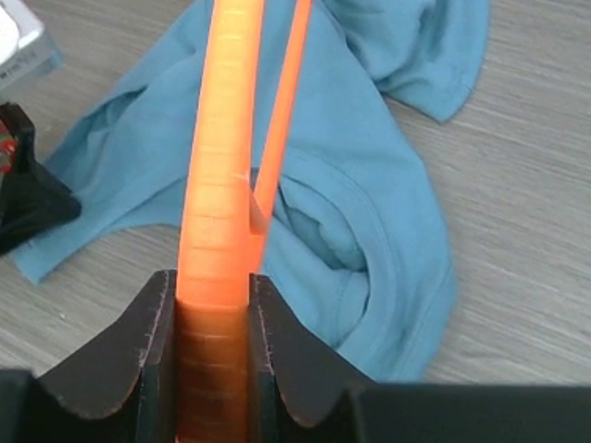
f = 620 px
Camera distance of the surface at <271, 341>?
9.8 cm.
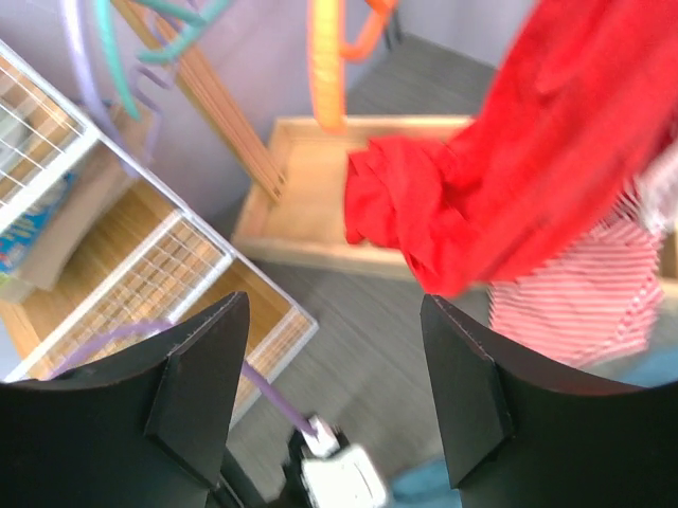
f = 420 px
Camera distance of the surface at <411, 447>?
47.8 cm.
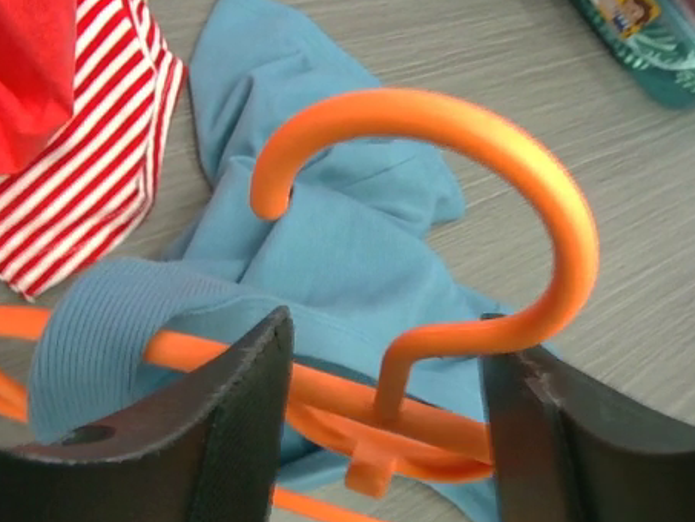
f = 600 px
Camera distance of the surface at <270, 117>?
35.3 cm.
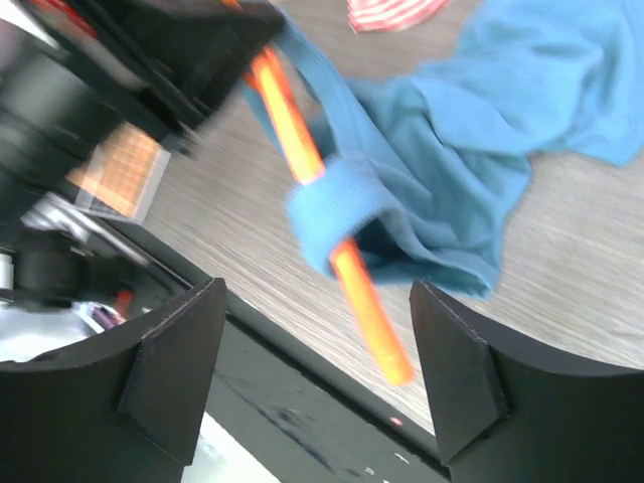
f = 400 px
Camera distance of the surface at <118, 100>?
18.0 cm.
